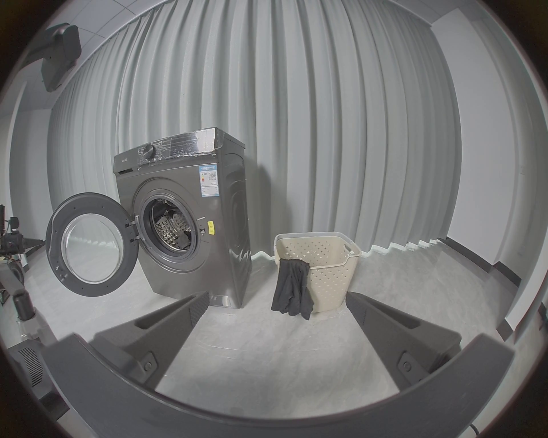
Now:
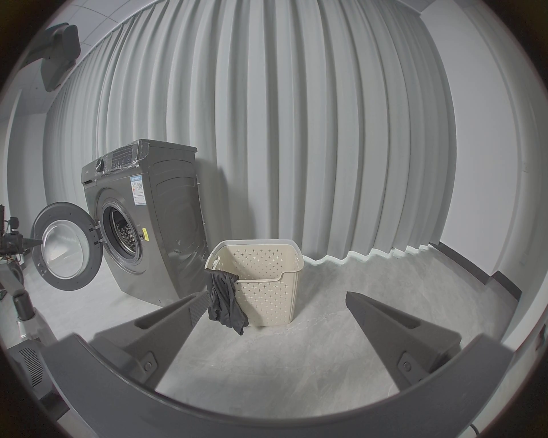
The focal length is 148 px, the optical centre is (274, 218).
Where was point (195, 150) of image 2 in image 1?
[244, 146]
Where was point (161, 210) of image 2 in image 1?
[228, 203]
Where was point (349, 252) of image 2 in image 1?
[372, 246]
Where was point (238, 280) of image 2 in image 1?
[310, 267]
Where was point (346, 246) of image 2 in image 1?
[371, 240]
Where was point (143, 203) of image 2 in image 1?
[214, 194]
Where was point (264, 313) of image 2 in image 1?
[322, 298]
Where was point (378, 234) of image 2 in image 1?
[396, 229]
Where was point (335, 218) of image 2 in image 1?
[362, 215]
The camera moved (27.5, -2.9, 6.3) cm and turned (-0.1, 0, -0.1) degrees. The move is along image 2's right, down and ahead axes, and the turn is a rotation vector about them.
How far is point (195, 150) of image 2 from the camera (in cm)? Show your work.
In image 1: (244, 146)
Lens distortion: too large to triangulate
Depth ≈ 74.5 cm
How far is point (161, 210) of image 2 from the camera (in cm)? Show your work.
In image 1: (228, 203)
Lens distortion: too large to triangulate
Depth ≈ 51.2 cm
